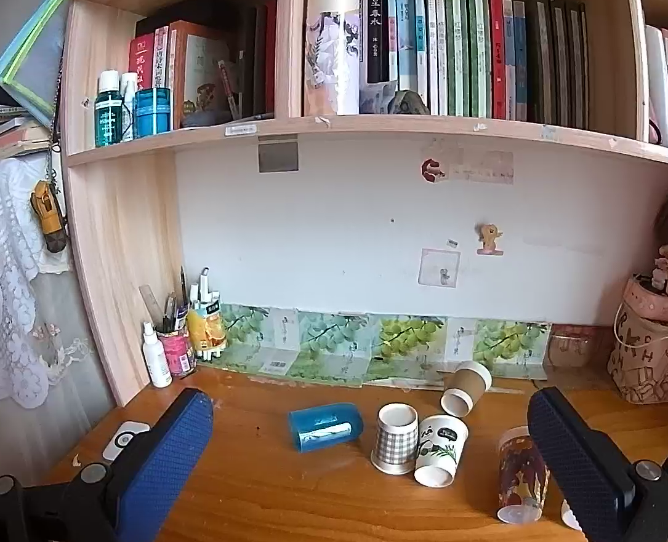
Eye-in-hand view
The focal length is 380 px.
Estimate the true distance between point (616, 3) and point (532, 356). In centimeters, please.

around 66.4 cm

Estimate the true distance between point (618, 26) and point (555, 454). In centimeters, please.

around 47.6 cm

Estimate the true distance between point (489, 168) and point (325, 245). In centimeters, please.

around 33.8 cm

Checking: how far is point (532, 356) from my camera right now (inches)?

around 27.2 in

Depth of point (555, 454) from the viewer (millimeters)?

around 80 mm

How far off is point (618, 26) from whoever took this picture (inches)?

around 10.9 in

